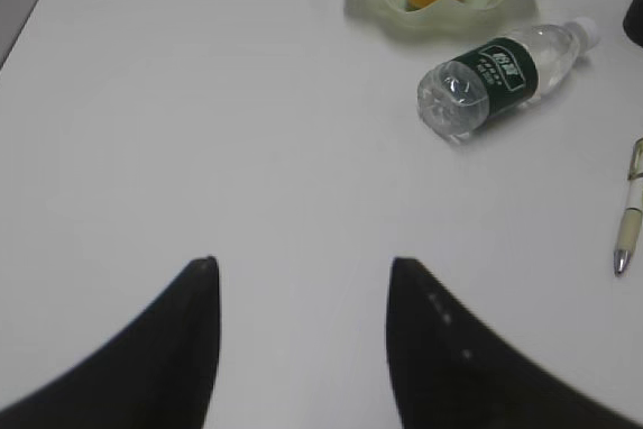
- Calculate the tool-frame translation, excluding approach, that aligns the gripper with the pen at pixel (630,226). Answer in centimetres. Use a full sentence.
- To line the gripper up with the pen at pixel (630,226) in its own frame, it should move 22.7 cm right and 10.9 cm down.
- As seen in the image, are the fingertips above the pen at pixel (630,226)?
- No.
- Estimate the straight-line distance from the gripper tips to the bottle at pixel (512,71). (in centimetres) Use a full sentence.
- The separation between the fingertips and the bottle at pixel (512,71) measures 36.3 cm.
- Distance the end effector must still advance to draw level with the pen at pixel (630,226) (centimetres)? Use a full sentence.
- Only counting the approach direction, the pen at pixel (630,226) is forward of the fingertip plane by 23.7 cm.
